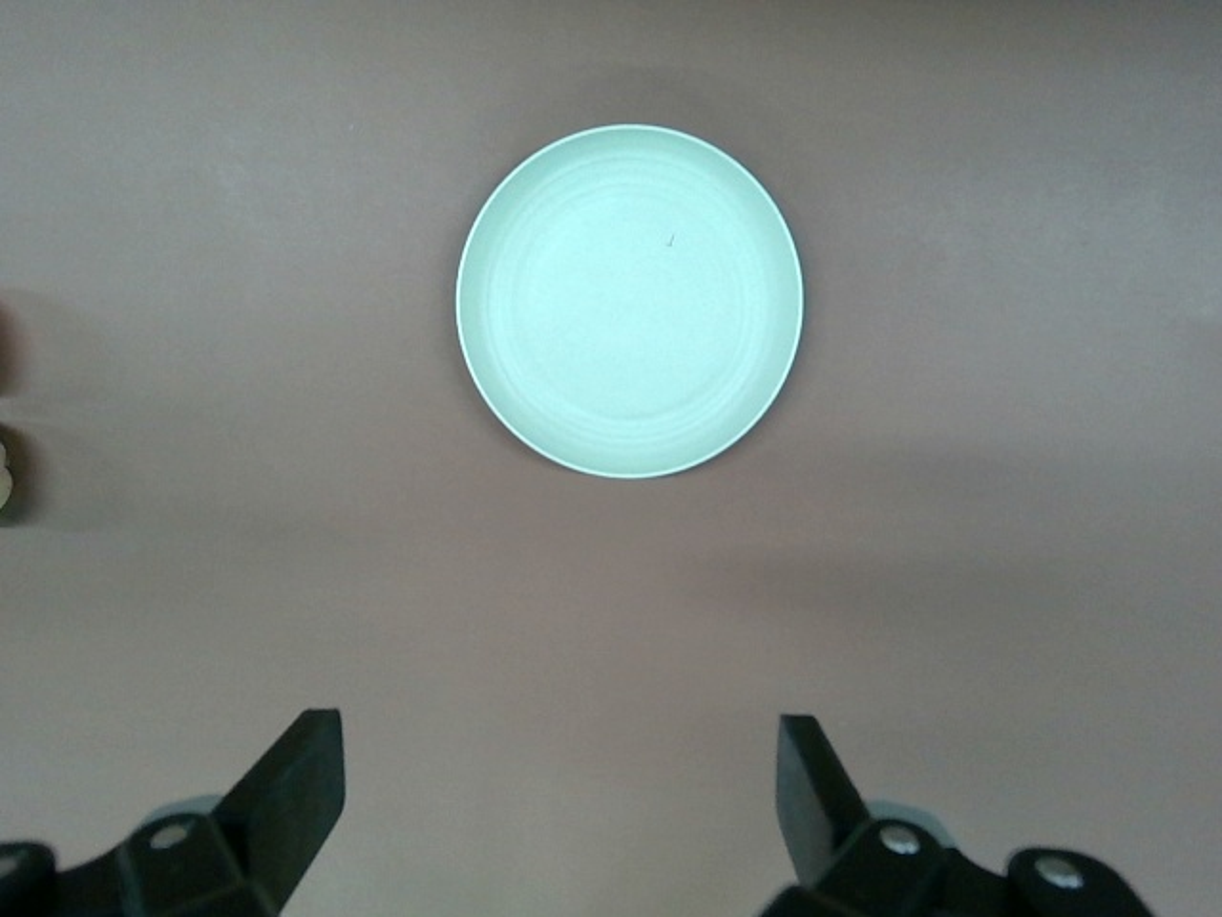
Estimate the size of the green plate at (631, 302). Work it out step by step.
Actual size ≈ 22.7 cm
Edge pixels: (505, 426), (753, 178)
Apparent size = √((753 - 505)² + (426 - 178)²) = 351 px
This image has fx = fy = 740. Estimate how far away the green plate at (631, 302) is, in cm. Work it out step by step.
Distance = focal length × actual size / apparent size = 740 × 22.7 / 351 = 47.9 cm
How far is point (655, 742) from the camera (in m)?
0.574
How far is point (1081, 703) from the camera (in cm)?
55.8
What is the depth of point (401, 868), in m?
0.606
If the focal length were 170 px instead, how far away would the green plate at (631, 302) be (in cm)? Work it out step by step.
Distance = focal length × actual size / apparent size = 170 × 22.7 / 351 = 11.0 cm
